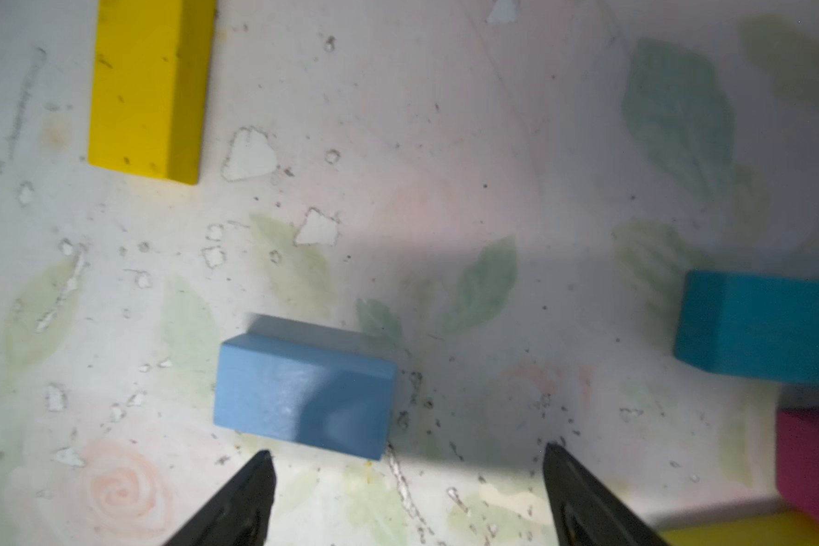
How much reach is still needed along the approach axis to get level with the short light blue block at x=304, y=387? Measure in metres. About 0.014 m.
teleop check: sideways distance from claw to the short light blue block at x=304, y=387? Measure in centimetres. Left by 3.2 cm.
